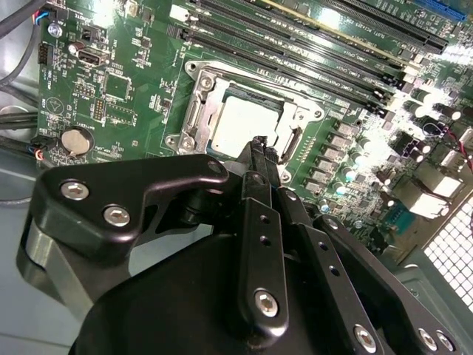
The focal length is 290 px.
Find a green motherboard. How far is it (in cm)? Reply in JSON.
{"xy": [357, 85], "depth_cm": 19.9}
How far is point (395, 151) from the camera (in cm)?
22.4
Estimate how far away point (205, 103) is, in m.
0.20
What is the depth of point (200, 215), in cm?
11.0
